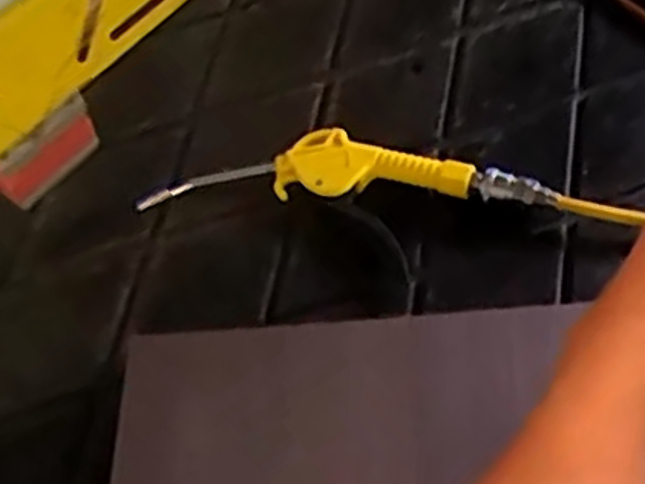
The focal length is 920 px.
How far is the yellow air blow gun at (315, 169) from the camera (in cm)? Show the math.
Edge pixels: (136, 206), (543, 198)
Actual size ≈ 27.0 cm
Size in pixels = √((543 - 136)² + (206 - 198)²) = 407 px
Depth = focal length × actual size / size in pixels = 920 × 27.0 / 407 = 61.0 cm
